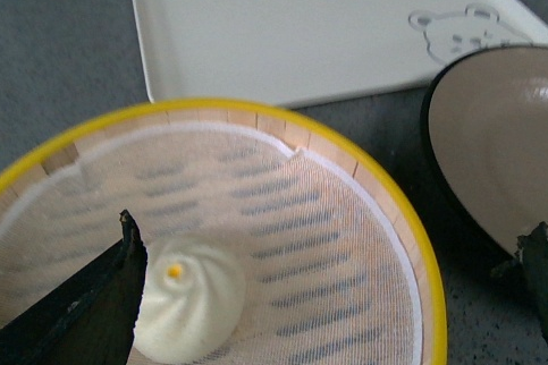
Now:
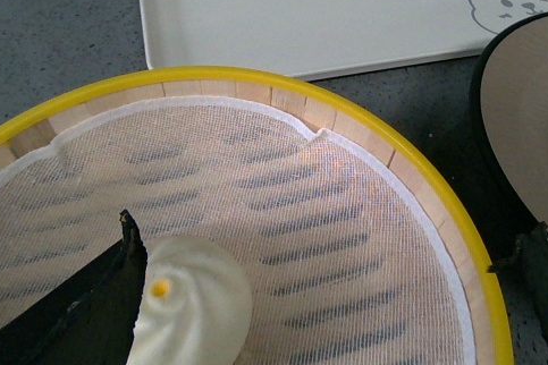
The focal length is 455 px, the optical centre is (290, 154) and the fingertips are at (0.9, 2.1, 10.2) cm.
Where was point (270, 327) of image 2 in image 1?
[260, 306]
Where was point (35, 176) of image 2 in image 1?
[62, 191]
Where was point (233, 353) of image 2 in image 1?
[231, 325]
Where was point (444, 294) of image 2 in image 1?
[399, 276]
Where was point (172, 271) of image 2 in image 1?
[183, 258]
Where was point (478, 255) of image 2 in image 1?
[422, 242]
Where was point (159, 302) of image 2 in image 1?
[174, 281]
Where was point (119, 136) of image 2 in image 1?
[131, 157]
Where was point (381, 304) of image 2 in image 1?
[350, 287]
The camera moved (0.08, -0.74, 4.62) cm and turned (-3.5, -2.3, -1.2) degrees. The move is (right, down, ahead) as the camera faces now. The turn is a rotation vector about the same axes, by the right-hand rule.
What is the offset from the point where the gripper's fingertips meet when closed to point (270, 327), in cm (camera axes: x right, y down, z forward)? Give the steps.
Match in image 1: (260, 306)
Lens distortion: small
With the camera's turn undone = (260, 306) rotated by (3.5, 2.3, 1.2) degrees = (276, 275)
Shift in y = 275 - 327 = -52 px
Pixels from centre = 275 - 154 = 121 px
Depth = (focal length × move down - pixels from centre × move ahead) / shift = (455 × (-0.74) - 121 × 4.62) / (-52) = (-336.7 - 559.02) / (-52) = -895.72 / (-52) = 17.2 cm
Right of the camera = (x - centre x) × depth / focal length = (270 - 290) × 17.2 / 455 = -0.8 cm
Down from the camera = (y - centre y) × depth / focal length = (327 - 154) × 17.2 / 455 = 6.5 cm
From the fingertips = (right, down, depth) - fingertips = (-0.8, 6.5, 17.2) - (0.9, 2.1, 10.2) = (-1.7, 4.4, 7.0) cm
Is that point where the fingertips would close? no
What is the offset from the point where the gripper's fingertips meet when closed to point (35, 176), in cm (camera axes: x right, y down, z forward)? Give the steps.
Match in image 1: (62, 191)
Lens distortion: small
With the camera's turn undone = (62, 191) rotated by (3.5, 2.3, 1.2) degrees = (85, 158)
Shift in x = 85 - 35 = 50 px
Pixels from centre = 85 - 290 = -205 px
Depth = (focal length × move right - pixels from centre × move ahead) / shift = (455 × 0.08 - (-205) × 4.62) / 50 = (36.4 - (-947.1)) / 50 = 983.5 / 50 = 19.7 cm
Right of the camera = (x - centre x) × depth / focal length = (35 - 290) × 19.7 / 455 = -11.0 cm
Down from the camera = (y - centre y) × depth / focal length = (176 - 154) × 19.7 / 455 = 1.0 cm
From the fingertips = (right, down, depth) - fingertips = (-11.0, 1.0, 19.7) - (0.9, 2.1, 10.2) = (-11.9, -1.1, 9.5) cm
Is that point where the fingertips would close? no
